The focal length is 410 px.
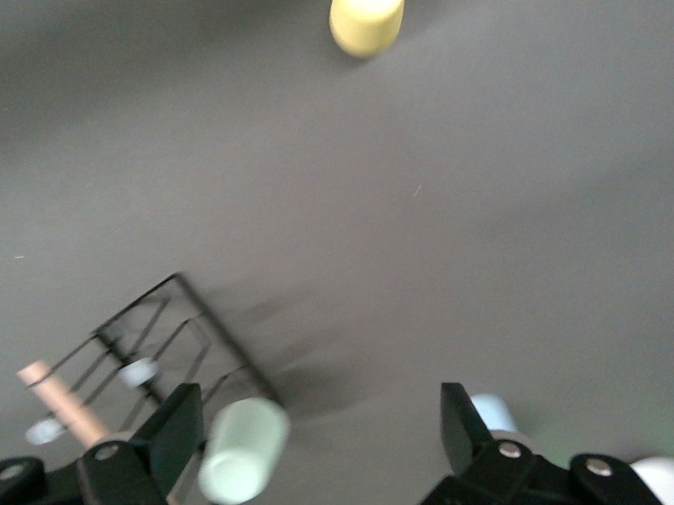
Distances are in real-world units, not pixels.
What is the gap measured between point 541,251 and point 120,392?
1.861 ft

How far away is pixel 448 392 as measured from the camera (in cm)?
14.0

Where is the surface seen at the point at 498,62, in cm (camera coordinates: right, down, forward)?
(17.5, -21.1, 44.5)

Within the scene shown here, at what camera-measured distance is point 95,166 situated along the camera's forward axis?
45.7cm

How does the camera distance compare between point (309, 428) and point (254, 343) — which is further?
point (309, 428)

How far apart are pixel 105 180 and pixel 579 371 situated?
644 mm

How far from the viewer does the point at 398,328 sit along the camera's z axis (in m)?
0.520

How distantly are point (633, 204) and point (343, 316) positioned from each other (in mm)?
379

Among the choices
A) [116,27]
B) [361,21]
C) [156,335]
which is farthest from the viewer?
[156,335]

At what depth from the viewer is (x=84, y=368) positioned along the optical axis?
0.517 m

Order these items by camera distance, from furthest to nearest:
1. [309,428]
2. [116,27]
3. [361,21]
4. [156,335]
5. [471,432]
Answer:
[309,428] → [156,335] → [116,27] → [361,21] → [471,432]

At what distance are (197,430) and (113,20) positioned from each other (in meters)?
0.453

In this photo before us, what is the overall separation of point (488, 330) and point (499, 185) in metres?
0.186

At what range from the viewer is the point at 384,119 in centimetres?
45.6

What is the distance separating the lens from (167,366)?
521 mm

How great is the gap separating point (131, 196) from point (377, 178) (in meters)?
0.285

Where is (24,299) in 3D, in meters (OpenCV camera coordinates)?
(-0.384, 0.055, 0.492)

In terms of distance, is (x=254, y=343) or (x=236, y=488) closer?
(x=236, y=488)

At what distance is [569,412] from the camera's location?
561 mm

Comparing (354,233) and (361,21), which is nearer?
(361,21)

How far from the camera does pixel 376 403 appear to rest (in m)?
0.545

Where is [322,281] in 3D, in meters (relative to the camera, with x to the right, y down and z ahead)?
(-0.021, 0.034, 0.500)

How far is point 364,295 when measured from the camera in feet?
1.662
